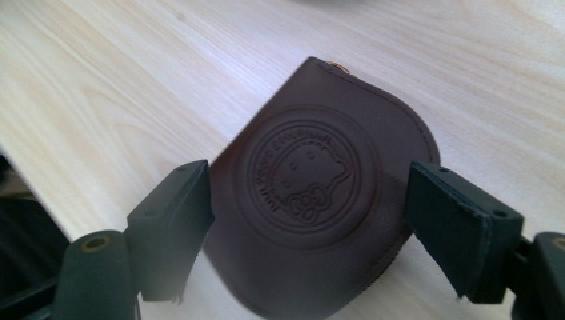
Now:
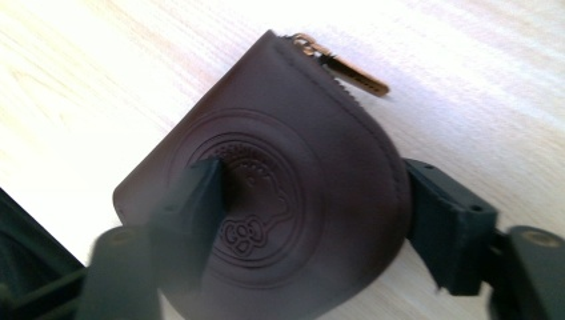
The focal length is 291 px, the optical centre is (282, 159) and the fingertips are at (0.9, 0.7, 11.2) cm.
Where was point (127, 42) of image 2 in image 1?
[194, 74]
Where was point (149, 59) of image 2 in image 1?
[211, 87]
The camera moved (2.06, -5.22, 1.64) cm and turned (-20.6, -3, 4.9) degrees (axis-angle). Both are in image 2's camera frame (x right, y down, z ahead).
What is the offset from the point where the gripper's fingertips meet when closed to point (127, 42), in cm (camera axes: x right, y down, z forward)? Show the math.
Match in image 1: (194, 74)
Lens distortion: small
With the camera's turn undone = (194, 74) rotated by (20.6, 3, -4.9) degrees = (182, -47)
Disparity in y = -47 - 42 = -89 px
Pixels from centre = -47 - 159 = -206 px
Depth = (focal length × move down - pixels from centre × move ahead) / disparity = (291 × (-5.22) - (-206) × 1.64) / (-89) = (-1519.02 - (-337.84)) / (-89) = -1181.18 / (-89) = 13.3 cm
Right of the camera = (x - centre x) × depth / focal length = (127 - 282) × 13.3 / 291 = -7.1 cm
Down from the camera = (y - centre y) × depth / focal length = (42 - 159) × 13.3 / 291 = -5.3 cm
From the fingertips = (right, down, depth) - fingertips = (-7.1, -5.3, 13.3) - (0.9, 0.7, 11.2) = (-8.0, -6.0, 2.1) cm
Would the fingertips close on that exact spot? no
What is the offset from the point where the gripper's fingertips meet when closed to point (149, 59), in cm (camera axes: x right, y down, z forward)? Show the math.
Match in image 1: (211, 87)
Lens distortion: small
With the camera's turn undone = (211, 87) rotated by (20.6, 3, -4.9) degrees = (205, -32)
Disparity in y = -32 - 59 = -91 px
Pixels from centre = -32 - 159 = -191 px
Depth = (focal length × move down - pixels from centre × move ahead) / disparity = (291 × (-5.22) - (-191) × 1.64) / (-91) = (-1519.02 - (-313.24)) / (-91) = -1205.78 / (-91) = 13.3 cm
Right of the camera = (x - centre x) × depth / focal length = (149 - 282) × 13.3 / 291 = -6.1 cm
Down from the camera = (y - centre y) × depth / focal length = (59 - 159) × 13.3 / 291 = -4.6 cm
From the fingertips = (right, down, depth) - fingertips = (-6.1, -4.6, 13.3) - (0.9, 0.7, 11.2) = (-7.0, -5.3, 2.1) cm
Would the fingertips close on that exact spot? no
